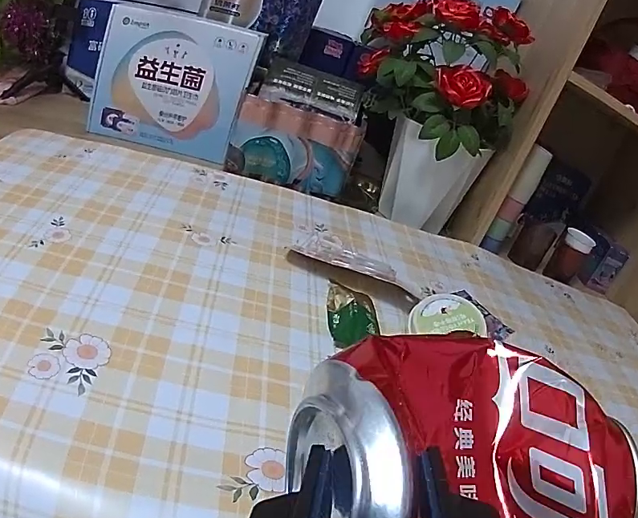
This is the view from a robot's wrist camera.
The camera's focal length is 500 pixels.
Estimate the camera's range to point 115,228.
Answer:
~20.5 inches.
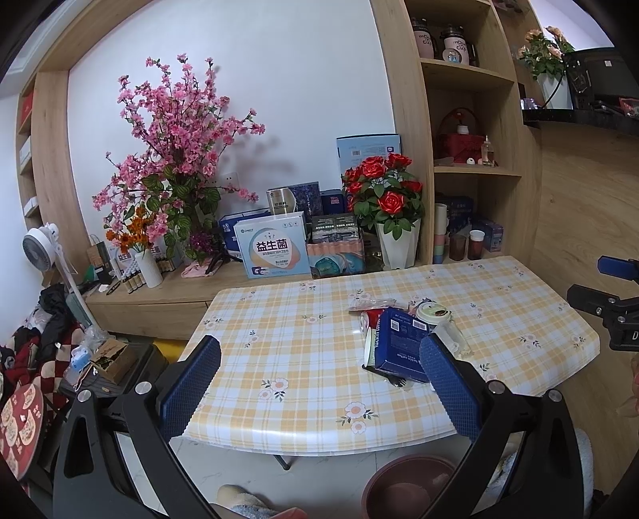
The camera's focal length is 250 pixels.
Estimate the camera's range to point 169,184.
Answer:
~37.0 inches.
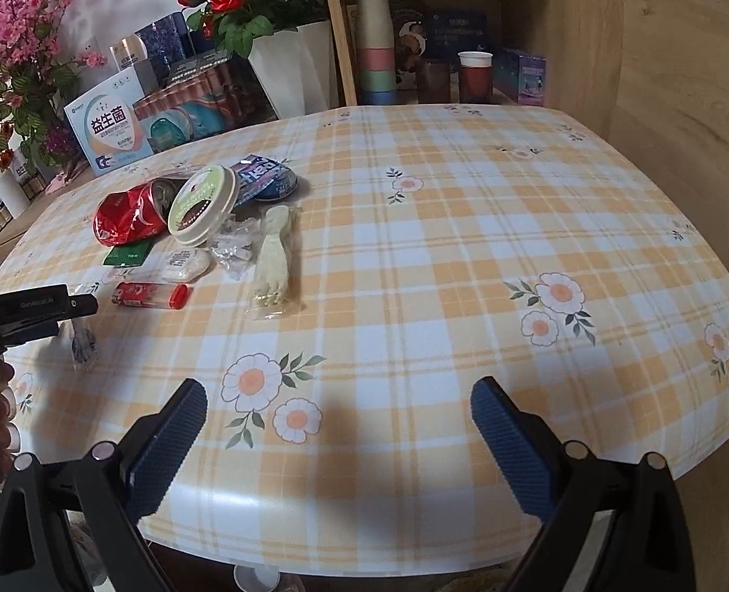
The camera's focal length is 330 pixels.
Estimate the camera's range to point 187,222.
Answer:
~10.4 inches.
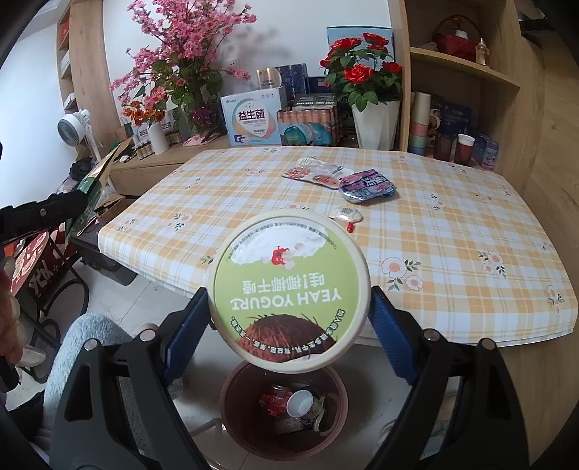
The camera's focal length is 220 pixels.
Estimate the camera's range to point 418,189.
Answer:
~17.7 inches.
